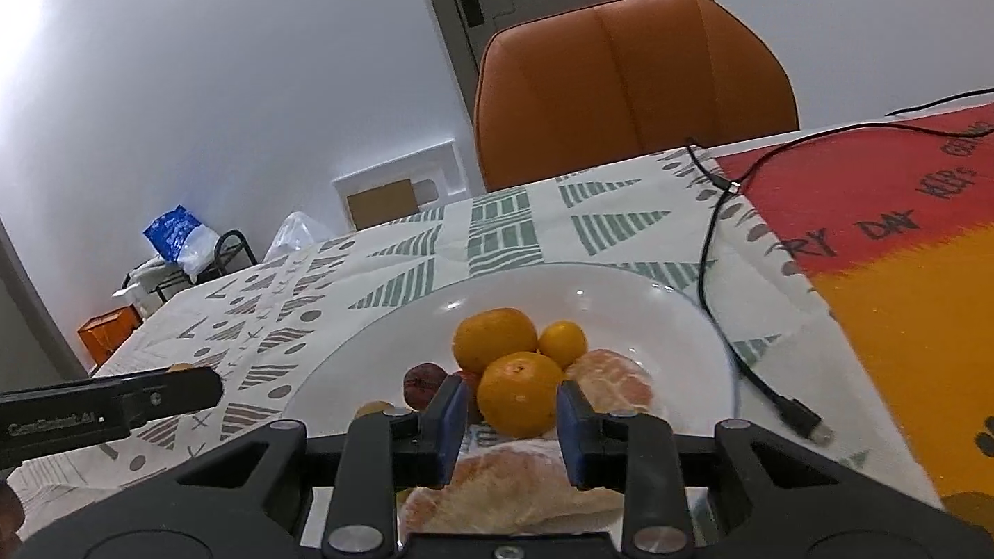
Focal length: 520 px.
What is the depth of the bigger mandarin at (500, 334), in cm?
25.7
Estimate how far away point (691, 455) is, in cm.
8.6
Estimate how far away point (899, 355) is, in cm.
19.6
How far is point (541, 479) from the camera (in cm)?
18.3
